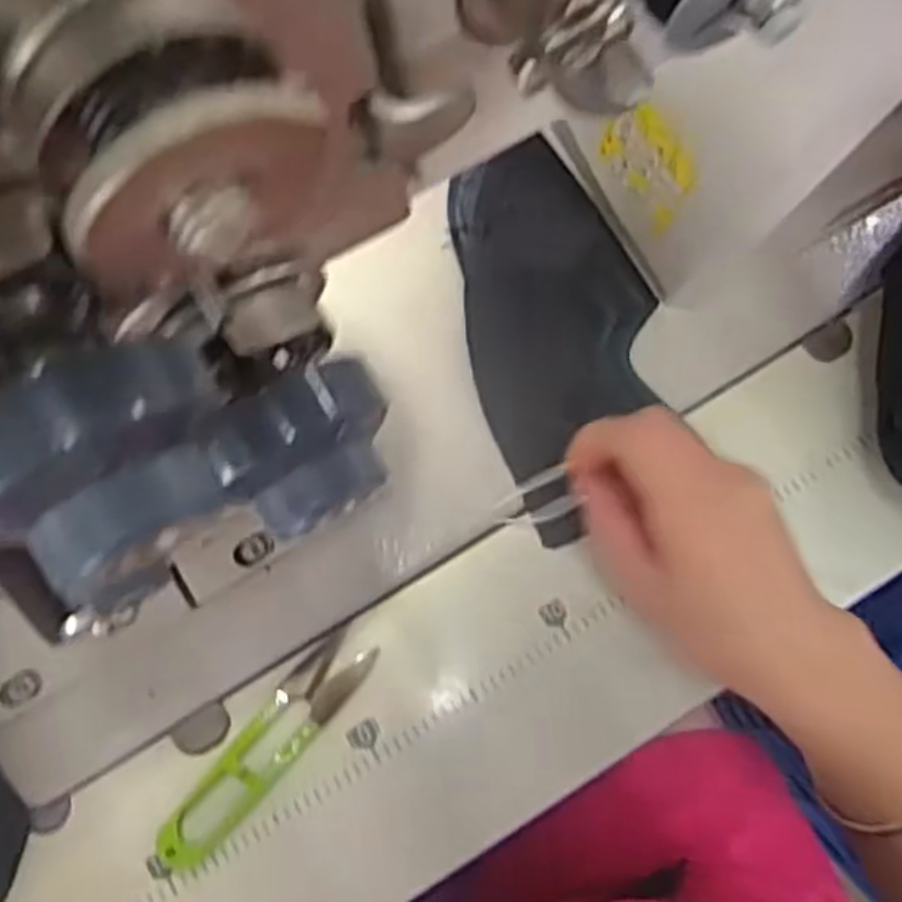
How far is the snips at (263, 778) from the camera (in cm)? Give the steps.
Edge pixels: (345, 635), (154, 860)
Real span ≈ 12.8 cm
Span in pixels = √((345 - 154)² + (860 - 635)²) = 295 px
Focal length ≈ 950 px
Depth = focal length × real span / span in pixels = 950 × 12.8 / 295 = 41.2 cm
